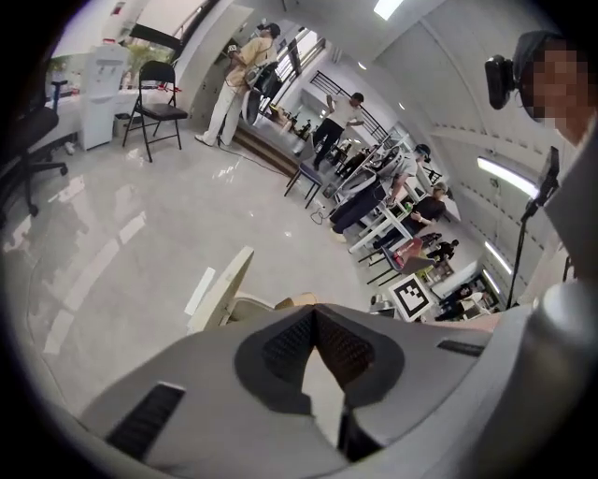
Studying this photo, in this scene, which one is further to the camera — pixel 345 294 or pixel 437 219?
pixel 437 219

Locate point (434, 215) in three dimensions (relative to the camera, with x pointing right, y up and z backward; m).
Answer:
(1.708, 0.275, -1.508)

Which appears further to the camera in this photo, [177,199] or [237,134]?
[237,134]

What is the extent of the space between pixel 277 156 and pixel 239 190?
1348mm

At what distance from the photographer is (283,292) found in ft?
2.756

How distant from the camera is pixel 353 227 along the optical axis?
2497mm

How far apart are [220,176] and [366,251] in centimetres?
218.6

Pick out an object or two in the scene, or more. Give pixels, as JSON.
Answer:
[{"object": "lid", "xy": [220, 288]}]

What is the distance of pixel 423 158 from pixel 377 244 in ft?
4.663

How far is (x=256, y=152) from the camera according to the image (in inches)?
75.30

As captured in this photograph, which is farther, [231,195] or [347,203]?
[347,203]

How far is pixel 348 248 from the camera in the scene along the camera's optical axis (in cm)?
181.2

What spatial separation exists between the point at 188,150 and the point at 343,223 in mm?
1894

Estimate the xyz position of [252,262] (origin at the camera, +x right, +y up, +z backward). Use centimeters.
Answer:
(-33.7, -16.4, -83.7)

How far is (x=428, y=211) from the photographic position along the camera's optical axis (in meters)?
1.541

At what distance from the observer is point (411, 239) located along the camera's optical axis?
1608 millimetres

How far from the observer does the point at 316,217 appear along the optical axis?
1799mm

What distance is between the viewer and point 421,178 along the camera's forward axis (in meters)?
2.366
